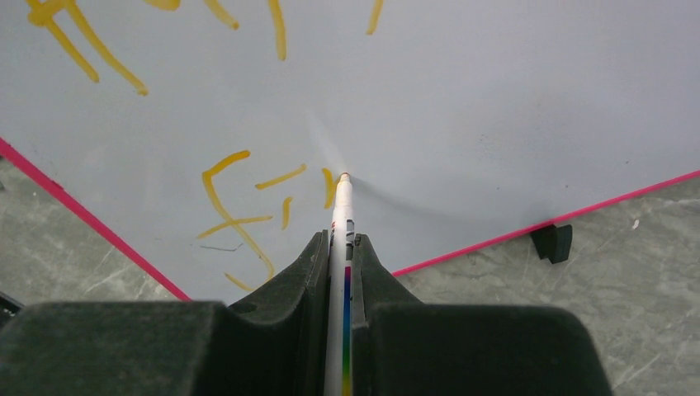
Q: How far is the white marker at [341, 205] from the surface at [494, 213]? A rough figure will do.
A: ~0.13 meters
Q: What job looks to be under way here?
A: writing on a white board
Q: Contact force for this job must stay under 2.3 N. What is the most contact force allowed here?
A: under 2.3 N
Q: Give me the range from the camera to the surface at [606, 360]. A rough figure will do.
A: ~0.27 meters
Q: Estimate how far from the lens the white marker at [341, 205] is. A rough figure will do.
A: ~0.16 meters
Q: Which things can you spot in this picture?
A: marker, white board, yellow strokes, gripper fingers, grey floor
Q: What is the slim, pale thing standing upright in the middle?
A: It is a white marker with an orange-brown tip.
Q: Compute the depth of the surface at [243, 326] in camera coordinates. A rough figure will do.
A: ~0.04 meters
